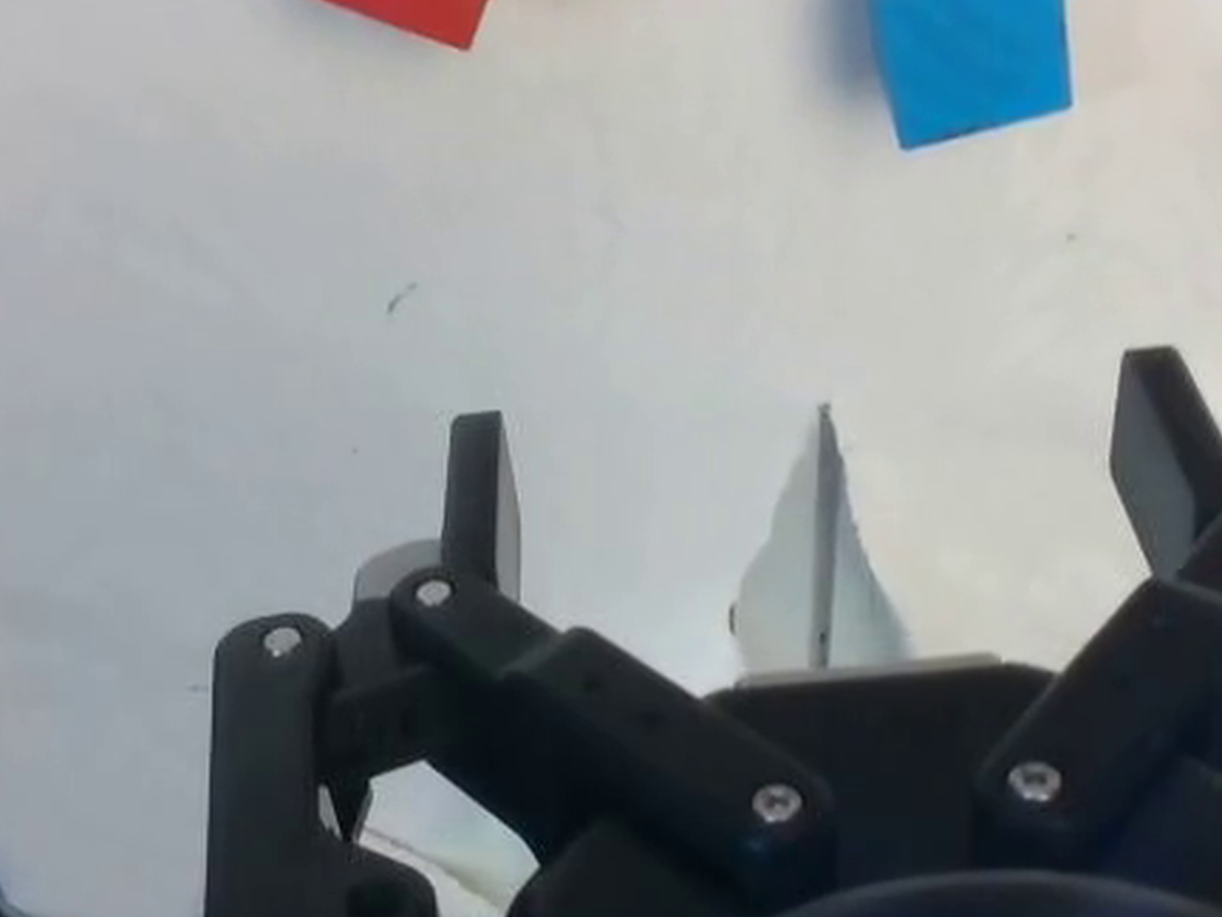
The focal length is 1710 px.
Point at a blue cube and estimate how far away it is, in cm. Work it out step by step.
Location: (974, 55)
Endpoints: (881, 54), (1064, 36)
Size in pixels = sqrt((1064 - 881)**2 + (54 - 36)**2) = 184 px
True size ~ 4.9 cm
Distance from the camera = focal length * true size / size in pixels = 1710 * 4.9 / 184 = 45.5 cm
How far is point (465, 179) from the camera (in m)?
0.556
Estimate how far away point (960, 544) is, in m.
0.666
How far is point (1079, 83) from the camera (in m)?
0.534
